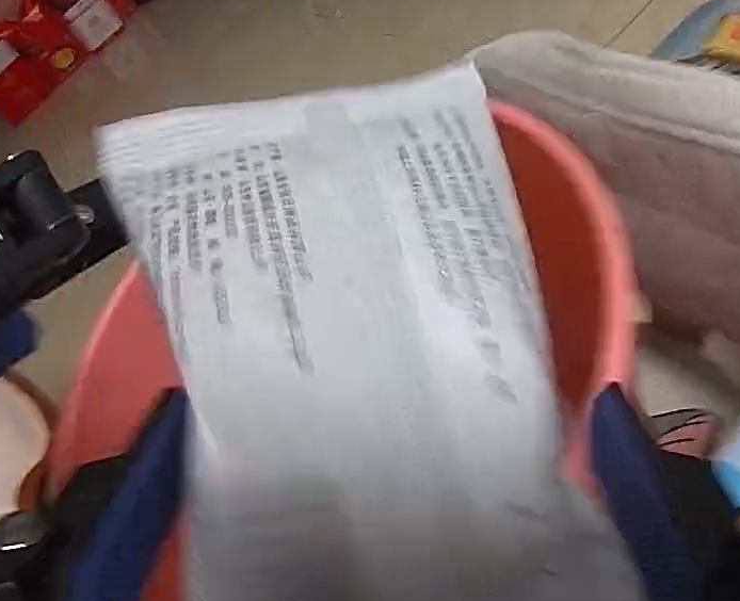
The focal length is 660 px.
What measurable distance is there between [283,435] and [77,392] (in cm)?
16.2

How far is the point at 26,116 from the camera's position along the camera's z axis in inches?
98.94

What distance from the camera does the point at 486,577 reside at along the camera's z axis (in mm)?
114

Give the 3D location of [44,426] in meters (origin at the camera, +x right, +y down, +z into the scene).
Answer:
(-0.320, 0.131, 0.584)

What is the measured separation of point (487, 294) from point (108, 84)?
2370 millimetres

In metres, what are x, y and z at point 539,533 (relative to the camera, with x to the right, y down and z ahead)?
(0.031, 0.044, 0.114)

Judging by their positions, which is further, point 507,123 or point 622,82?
point 622,82

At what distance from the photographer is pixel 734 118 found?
0.709 ft

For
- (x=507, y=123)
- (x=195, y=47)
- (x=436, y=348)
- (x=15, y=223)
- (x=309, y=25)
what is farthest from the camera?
(x=195, y=47)

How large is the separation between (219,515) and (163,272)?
47mm

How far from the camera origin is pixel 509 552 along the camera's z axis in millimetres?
114

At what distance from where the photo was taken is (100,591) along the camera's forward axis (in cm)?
7.6

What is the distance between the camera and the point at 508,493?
4.53 inches

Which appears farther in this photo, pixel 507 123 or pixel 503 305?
pixel 507 123

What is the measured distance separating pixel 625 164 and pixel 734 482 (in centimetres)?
15.8

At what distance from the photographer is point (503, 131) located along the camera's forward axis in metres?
0.210

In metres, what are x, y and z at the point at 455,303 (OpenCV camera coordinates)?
(0.016, 0.001, 0.123)

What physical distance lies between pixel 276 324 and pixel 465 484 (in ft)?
0.148

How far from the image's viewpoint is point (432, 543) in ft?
0.376

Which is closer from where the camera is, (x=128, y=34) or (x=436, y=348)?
(x=436, y=348)

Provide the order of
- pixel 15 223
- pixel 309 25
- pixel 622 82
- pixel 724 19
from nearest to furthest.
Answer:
pixel 15 223
pixel 622 82
pixel 724 19
pixel 309 25

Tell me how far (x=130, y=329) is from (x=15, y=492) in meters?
0.346

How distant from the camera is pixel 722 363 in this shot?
14.89 inches
